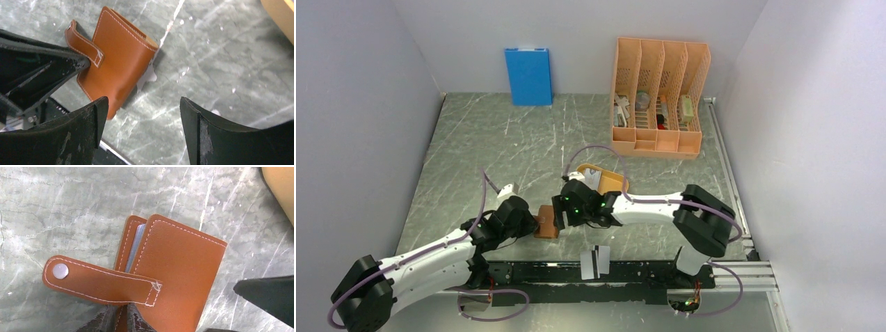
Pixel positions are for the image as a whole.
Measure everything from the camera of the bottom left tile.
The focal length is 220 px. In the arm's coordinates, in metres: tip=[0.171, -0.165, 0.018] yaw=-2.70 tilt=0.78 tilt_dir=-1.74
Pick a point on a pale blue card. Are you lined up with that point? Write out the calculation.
Pale blue card: pixel (136, 247)
Spot straight below the gripper: (111, 299)
Offset right in the image ≈ 0.013 m
Offset up in the image ≈ 0.039 m
Image right, in the arm's axes = (cos(yaw), sin(yaw)) = (cos(-2.70), sin(-2.70)) = (-0.904, -0.427)
Image up, in the arm's axes = (-sin(yaw), cos(yaw)) = (0.427, -0.904)
Move = offset right × image right + offset up × image up = 0.013 × (-0.904, -0.427) + 0.039 × (0.427, -0.904) = (0.005, -0.041) m
New position = tip + move = (0.171, -0.165) + (0.005, -0.041) = (0.176, -0.206) m
Length of the move = √(0.005² + (-0.041)²) = 0.041 m
Lined up (within 0.02 m)? 0.041 ≥ 0.02, so no
